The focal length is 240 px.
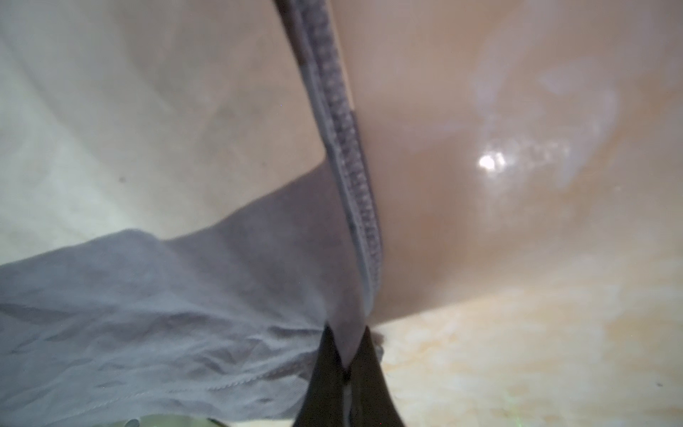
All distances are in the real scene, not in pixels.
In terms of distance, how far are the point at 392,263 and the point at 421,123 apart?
41 mm

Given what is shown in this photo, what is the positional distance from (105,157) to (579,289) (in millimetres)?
145

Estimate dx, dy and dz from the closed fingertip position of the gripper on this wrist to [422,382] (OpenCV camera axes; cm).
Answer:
(3.7, 2.3, 1.6)

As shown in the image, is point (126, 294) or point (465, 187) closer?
point (465, 187)

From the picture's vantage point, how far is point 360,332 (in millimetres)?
83

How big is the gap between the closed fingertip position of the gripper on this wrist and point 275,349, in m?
0.031

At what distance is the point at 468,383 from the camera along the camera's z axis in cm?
10.6

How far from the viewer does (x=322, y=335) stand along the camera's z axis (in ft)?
0.289

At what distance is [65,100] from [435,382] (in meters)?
0.160

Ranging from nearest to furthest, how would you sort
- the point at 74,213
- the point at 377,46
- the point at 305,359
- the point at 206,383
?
the point at 377,46
the point at 74,213
the point at 305,359
the point at 206,383

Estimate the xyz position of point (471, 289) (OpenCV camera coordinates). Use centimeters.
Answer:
(4.3, 2.4, 7.9)

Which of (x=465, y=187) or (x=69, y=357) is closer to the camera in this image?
(x=465, y=187)

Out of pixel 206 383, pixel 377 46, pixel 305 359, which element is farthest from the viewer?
pixel 206 383

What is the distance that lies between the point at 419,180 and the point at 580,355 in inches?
3.53

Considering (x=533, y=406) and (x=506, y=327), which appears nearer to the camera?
(x=506, y=327)

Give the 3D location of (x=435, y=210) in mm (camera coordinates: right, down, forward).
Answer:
(26, 0, 67)

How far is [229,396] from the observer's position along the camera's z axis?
13.4 cm

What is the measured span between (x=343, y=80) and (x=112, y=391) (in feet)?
0.680

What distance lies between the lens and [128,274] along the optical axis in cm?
9.1

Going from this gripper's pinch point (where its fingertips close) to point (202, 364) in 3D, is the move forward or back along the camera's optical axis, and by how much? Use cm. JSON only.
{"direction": "forward", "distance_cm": 2.1}

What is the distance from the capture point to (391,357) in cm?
10.6

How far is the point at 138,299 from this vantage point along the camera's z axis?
98 millimetres

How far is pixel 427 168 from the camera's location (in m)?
0.061

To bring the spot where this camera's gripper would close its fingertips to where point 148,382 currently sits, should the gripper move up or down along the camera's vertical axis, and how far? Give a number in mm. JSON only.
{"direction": "down", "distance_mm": 38}

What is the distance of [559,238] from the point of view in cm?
6.5

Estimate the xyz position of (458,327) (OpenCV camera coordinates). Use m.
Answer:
(0.044, 0.040, 0.089)
